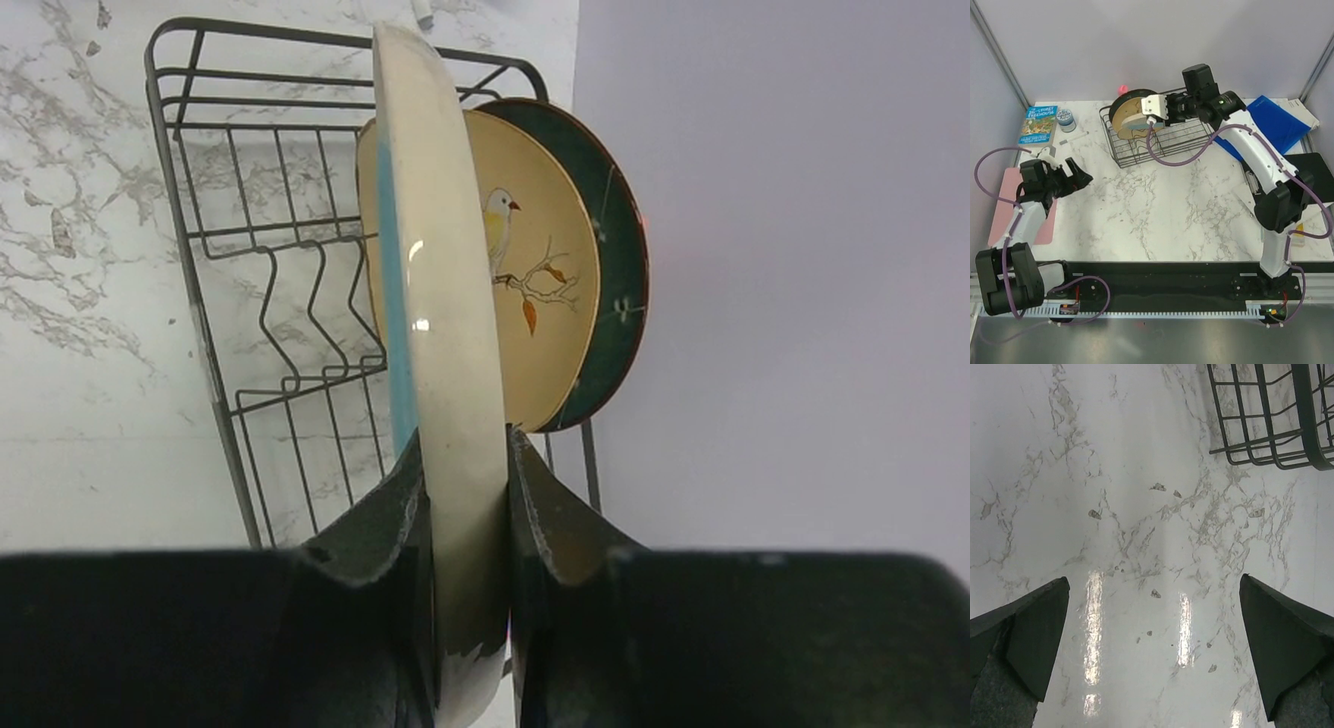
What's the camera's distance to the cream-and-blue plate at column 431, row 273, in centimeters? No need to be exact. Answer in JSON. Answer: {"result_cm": 10}
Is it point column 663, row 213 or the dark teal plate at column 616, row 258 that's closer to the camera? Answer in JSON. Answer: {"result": "dark teal plate at column 616, row 258"}
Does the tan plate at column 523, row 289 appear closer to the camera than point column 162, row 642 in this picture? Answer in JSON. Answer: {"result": false}
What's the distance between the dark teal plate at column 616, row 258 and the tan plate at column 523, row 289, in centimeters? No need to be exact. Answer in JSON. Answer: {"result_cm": 7}
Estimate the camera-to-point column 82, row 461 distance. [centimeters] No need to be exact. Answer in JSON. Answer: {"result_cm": 33}
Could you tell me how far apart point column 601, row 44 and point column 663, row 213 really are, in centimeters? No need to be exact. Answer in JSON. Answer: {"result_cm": 19}
